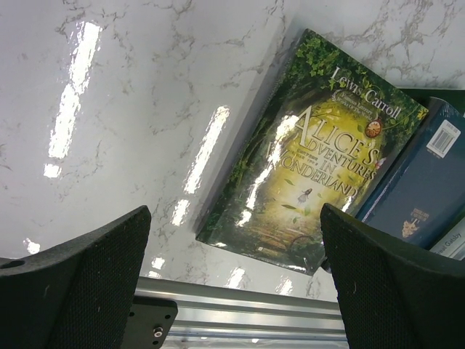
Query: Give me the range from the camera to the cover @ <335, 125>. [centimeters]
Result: 26.1 cm
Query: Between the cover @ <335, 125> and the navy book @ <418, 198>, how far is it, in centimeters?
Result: 15.0 cm
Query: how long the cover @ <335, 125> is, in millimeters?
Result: 212 mm
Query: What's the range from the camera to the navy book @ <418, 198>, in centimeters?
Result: 32.1 cm
